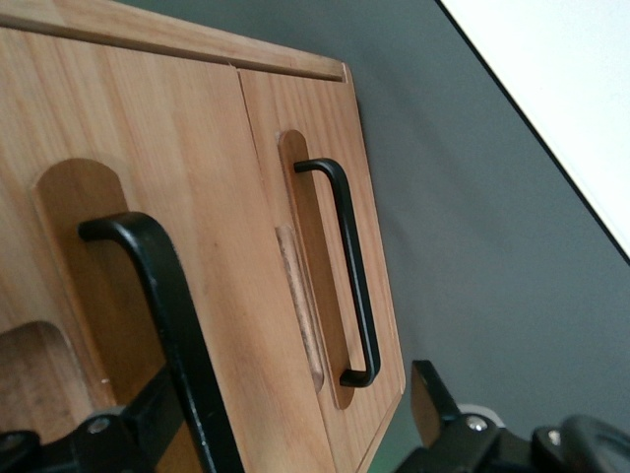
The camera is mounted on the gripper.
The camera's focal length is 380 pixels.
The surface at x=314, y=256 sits 0.266 m from the camera.
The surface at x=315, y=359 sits 0.262 m from the camera.
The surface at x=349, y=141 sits 0.334 m from the camera.
